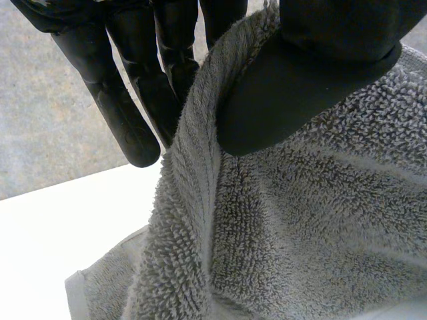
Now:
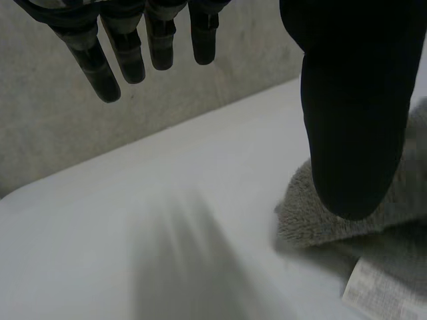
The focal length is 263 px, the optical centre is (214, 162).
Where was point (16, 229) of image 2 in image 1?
out of view
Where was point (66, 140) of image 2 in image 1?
[38, 160]
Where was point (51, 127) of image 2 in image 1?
[24, 145]
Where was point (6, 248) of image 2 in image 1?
out of view
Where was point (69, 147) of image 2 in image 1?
[41, 167]
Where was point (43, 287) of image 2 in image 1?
out of view
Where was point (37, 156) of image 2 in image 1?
[2, 174]
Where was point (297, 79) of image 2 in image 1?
hidden
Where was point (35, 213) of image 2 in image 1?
out of view
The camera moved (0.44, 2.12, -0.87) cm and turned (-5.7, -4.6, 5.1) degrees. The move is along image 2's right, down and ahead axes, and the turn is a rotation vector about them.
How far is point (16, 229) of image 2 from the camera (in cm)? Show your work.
In image 1: out of view, so can't triangulate
Depth by eye ≈ 42.8 cm
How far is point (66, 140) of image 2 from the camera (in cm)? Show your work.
In image 1: (38, 160)
Lens distortion: small
With the camera's turn undone = (38, 160) rotated by (5.7, 4.6, -5.1) degrees = (66, 149)
Disparity in y = 149 − 140 = 9 px, too small to triangulate
Depth by eye ≈ 59.8 cm
